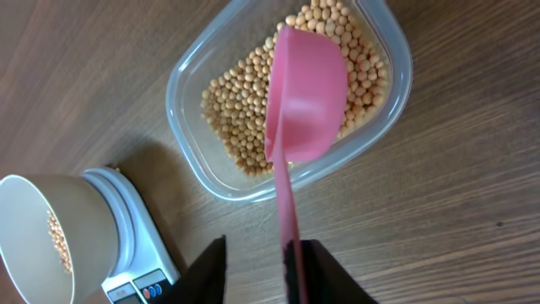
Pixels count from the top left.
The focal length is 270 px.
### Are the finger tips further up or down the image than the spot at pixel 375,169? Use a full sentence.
In the image, the finger tips appear further down.

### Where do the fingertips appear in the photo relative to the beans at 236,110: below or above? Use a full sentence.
In the photo, the fingertips are below the beans at 236,110.

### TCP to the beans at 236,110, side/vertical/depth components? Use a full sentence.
In the tool frame, the beans at 236,110 are offset from the fingertips by 0.026 metres left, 0.008 metres up and 0.149 metres forward.

